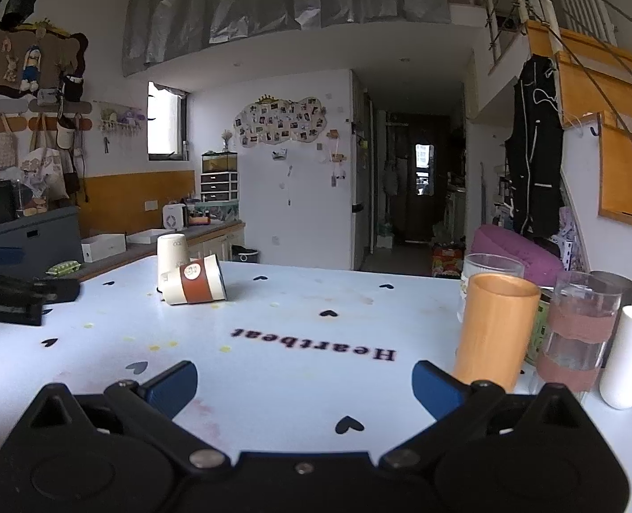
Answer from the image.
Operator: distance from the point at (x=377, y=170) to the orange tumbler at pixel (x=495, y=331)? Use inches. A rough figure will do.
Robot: They're about 164 inches apart.
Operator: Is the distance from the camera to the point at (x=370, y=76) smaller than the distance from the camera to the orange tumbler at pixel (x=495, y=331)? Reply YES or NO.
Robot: NO
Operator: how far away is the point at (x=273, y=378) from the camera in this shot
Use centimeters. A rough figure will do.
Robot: Depth: 33 centimeters.
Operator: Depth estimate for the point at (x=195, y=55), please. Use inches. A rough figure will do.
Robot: Its depth is about 81 inches.
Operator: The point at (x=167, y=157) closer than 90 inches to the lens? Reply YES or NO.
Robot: NO
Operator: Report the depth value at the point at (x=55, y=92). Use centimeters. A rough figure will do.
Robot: Close to 152 centimeters.
